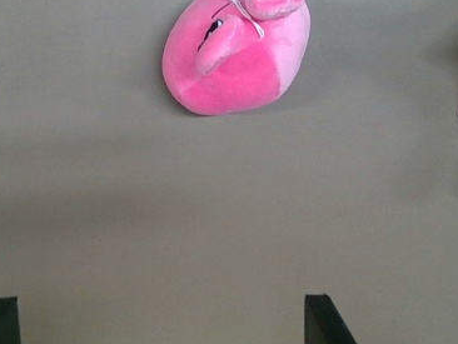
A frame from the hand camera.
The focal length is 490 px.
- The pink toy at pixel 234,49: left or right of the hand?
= right
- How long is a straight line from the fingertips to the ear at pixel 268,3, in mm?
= 361
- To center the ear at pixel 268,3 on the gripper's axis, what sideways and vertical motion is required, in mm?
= right by 85 and up by 143
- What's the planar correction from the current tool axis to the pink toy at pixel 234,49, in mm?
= right by 56 and up by 100
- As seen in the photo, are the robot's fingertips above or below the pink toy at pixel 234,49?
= below
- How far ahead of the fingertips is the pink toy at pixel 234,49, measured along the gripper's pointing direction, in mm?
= 352
